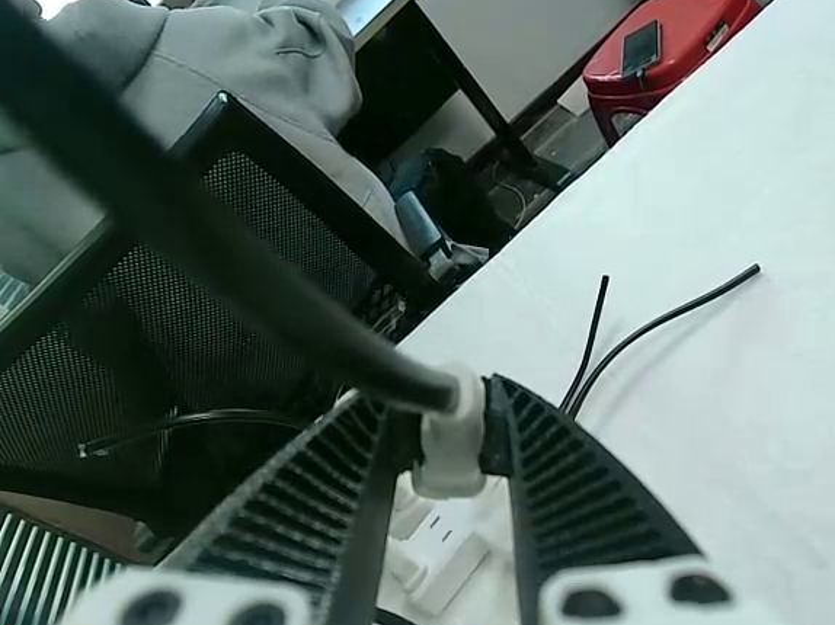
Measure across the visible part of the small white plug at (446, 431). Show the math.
Actual size ≈ 1.2 cm
Opposite edges: (421, 431), (483, 431)
Apparent size = 483 − 421 = 62 px
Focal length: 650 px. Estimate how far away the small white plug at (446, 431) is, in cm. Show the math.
Depth = focal length × actual size ÷ apparent size = 650 × 1.2 ÷ 62 = 12.6 cm
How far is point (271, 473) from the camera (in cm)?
10.0
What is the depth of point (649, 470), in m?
0.28
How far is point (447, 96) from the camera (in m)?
1.80
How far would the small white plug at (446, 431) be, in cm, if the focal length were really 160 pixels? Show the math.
Depth = focal length × actual size ÷ apparent size = 160 × 1.2 ÷ 62 = 3.1 cm
